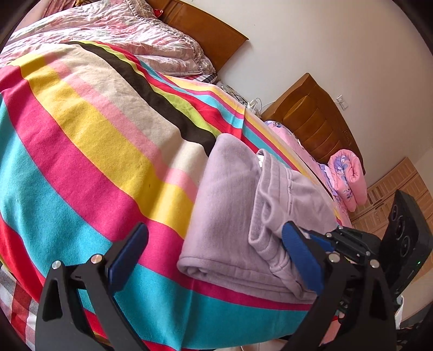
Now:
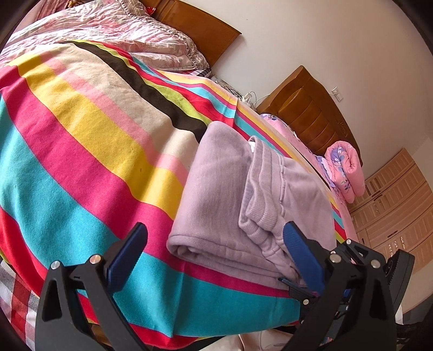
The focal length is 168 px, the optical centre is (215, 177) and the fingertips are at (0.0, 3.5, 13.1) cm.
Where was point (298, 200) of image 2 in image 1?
[304, 214]
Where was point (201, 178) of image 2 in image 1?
[212, 196]
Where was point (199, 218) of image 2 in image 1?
[210, 239]
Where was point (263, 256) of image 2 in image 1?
[270, 272]
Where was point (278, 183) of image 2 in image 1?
[285, 198]
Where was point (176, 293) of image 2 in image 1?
[185, 310]
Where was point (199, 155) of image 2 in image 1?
[209, 170]
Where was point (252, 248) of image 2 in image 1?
[260, 265]
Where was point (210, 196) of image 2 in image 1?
[221, 215]
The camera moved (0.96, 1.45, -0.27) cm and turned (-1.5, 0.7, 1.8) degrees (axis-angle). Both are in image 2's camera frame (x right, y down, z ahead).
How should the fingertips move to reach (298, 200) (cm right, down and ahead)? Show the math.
Match in image 1: (304, 214)
Lens distortion: too large to triangulate
Depth by eye ~ 22.3 cm
Right of the camera ~ 12.1 cm
Down from the camera ~ 3.3 cm
From the fingertips = (right, down, depth) - fingertips = (12.1, 3.3, 22.3) - (0.0, 3.5, 13.1) = (12.1, -0.2, 9.2) cm
If I closed now, would that point be between the fingertips? no
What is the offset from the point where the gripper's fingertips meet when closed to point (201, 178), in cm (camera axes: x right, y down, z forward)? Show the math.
Match in image 1: (212, 196)
Lens distortion: small
Without the rotation = (212, 196) rotated by (1.5, -0.7, -1.8) degrees = (210, 192)
Disparity in y = 192 - 178 = 14 px
Pixels from centre = 192 - 177 = 15 px
Depth = (focal length * move down - pixels from centre * move ahead) / disparity = (168 * 1.45 - 15 * (-0.27)) / 14 = (243.6 - (-4.05)) / 14 = 247.65 / 14 = 17.7 cm
Right of the camera = (x - centre x) * depth / focal length = (201 - 215) * 17.7 / 168 = -1.5 cm
Down from the camera = (y - centre y) * depth / focal length = (178 - 177) * 17.7 / 168 = 0.1 cm
From the fingertips = (right, down, depth) - fingertips = (-1.5, 0.1, 17.7) - (0.0, 3.5, 13.1) = (-1.5, -3.4, 4.6) cm
If I closed now, would that point be between the fingertips? no
